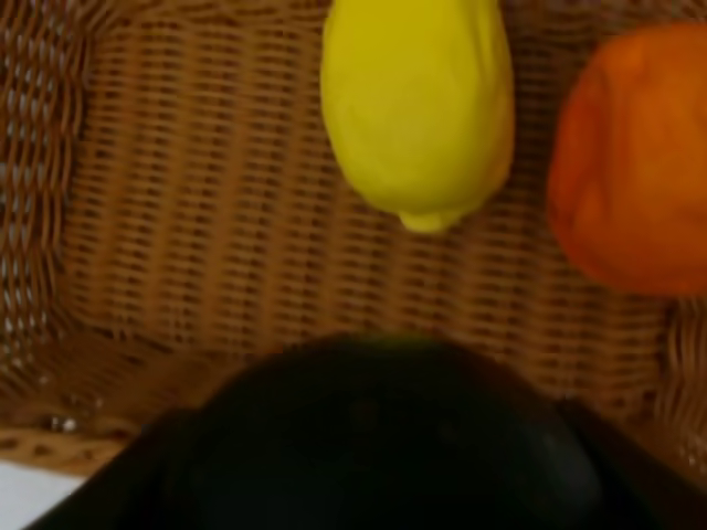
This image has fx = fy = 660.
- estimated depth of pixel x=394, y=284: 26.7 cm
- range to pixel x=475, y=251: 26.3 cm
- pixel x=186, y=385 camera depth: 25.3 cm
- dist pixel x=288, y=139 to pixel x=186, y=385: 10.9 cm
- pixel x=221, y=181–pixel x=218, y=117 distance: 2.8 cm
